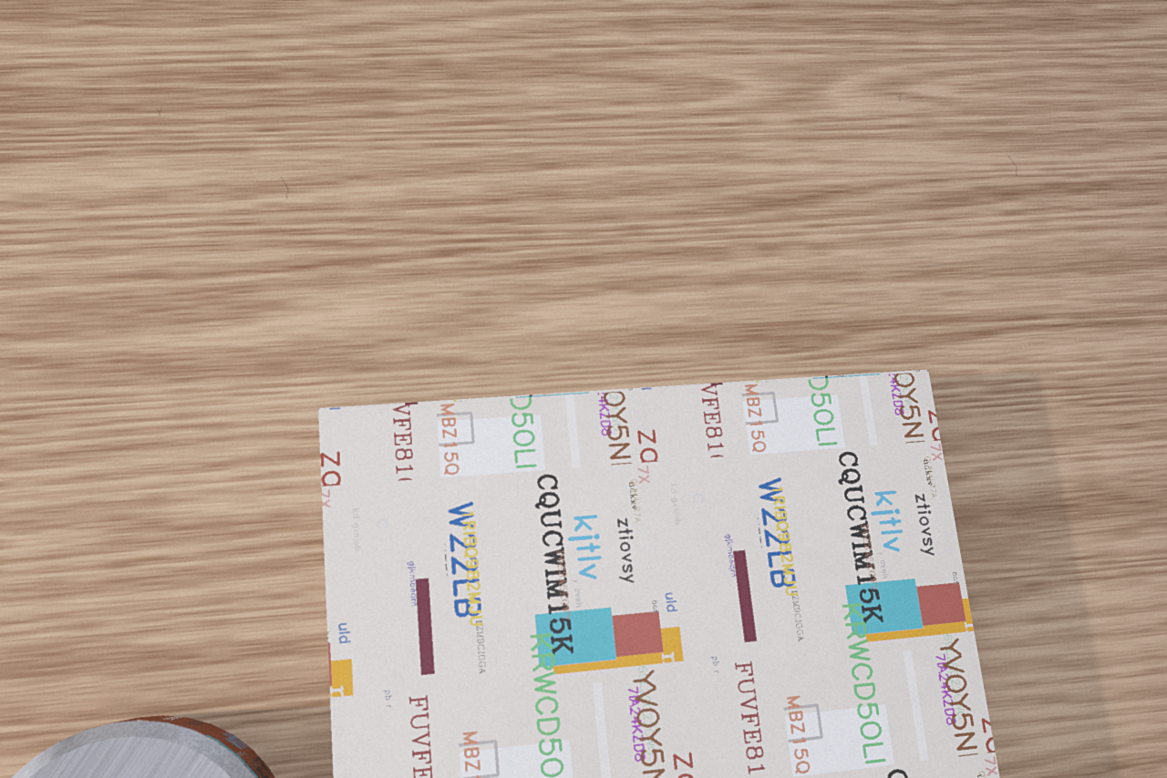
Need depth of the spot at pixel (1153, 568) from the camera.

38.7 centimetres

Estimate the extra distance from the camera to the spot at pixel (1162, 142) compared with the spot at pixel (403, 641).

10.9 centimetres

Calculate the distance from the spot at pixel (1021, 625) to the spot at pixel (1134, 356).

11.4 centimetres

